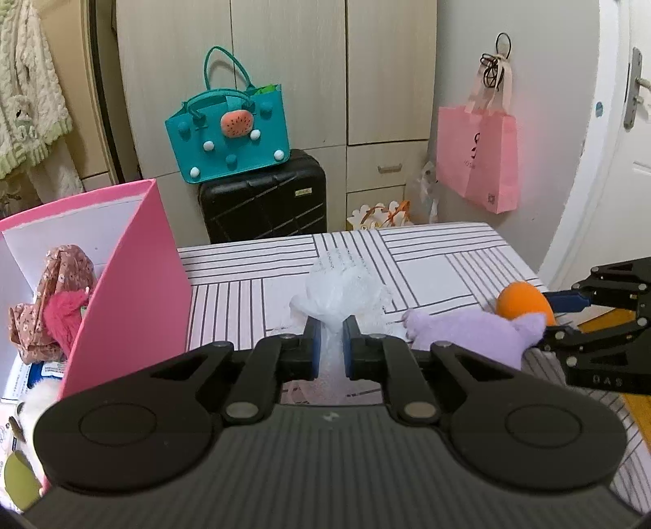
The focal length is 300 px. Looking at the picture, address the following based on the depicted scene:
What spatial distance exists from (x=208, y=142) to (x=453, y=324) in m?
0.71

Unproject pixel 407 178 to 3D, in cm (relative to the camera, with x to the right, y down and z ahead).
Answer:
(32.0, -29.7, 118.2)

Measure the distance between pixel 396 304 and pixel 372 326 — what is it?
110mm

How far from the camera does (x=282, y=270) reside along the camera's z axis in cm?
28.1

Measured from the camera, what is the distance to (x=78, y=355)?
7.7cm

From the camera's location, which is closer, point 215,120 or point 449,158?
point 215,120

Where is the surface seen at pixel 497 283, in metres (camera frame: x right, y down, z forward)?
(0.165, 0.032, 0.265)

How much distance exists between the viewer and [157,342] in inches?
6.17

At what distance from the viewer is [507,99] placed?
644 millimetres

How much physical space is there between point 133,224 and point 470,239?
33.0 cm

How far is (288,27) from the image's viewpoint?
723mm

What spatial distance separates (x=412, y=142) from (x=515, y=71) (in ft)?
1.74

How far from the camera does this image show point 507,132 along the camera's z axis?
2.053ft

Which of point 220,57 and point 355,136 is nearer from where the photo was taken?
point 220,57

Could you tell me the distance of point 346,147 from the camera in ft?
3.37

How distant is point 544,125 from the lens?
55.9 cm

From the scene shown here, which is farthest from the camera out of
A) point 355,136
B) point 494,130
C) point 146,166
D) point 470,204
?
point 355,136

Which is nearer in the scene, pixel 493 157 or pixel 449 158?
pixel 493 157

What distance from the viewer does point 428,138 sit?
1.10 meters

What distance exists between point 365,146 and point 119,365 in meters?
1.06

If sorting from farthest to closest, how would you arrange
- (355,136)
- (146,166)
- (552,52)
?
(355,136) → (146,166) → (552,52)

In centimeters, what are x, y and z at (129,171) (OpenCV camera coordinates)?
(-74.0, -29.5, 92.8)

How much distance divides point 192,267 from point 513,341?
0.28 meters
